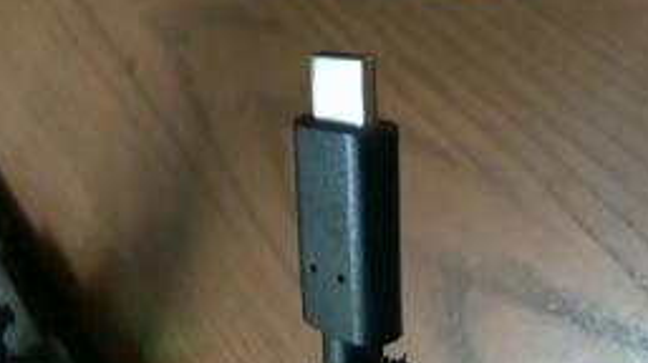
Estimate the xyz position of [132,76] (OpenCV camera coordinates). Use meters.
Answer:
(-0.100, -0.055, 0.427)

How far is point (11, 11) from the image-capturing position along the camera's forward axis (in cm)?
53.0

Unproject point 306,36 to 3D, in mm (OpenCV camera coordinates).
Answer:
(-7, -61, 339)

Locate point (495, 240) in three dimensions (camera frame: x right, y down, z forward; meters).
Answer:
(0.057, 0.019, 0.273)

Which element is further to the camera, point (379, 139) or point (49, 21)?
point (49, 21)

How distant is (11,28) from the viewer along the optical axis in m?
0.528

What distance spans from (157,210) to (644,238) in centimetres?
24.3

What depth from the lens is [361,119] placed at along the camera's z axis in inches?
3.40

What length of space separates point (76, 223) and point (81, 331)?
0.196ft

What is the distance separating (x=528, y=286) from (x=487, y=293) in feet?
0.051

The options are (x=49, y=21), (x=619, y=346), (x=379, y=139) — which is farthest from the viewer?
(x=49, y=21)

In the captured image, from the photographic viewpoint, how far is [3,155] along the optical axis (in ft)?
1.725

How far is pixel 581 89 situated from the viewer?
0.830ft

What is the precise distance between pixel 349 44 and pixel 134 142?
15.2cm

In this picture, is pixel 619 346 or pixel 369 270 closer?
pixel 369 270

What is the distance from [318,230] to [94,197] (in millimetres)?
379

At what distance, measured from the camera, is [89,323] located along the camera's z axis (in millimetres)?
447

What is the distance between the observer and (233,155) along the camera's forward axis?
1.205 feet

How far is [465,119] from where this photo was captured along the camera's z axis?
28.2 cm

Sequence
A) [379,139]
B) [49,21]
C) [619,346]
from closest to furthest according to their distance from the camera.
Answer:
[379,139] → [619,346] → [49,21]

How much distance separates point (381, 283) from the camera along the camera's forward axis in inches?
3.46

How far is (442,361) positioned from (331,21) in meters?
0.139
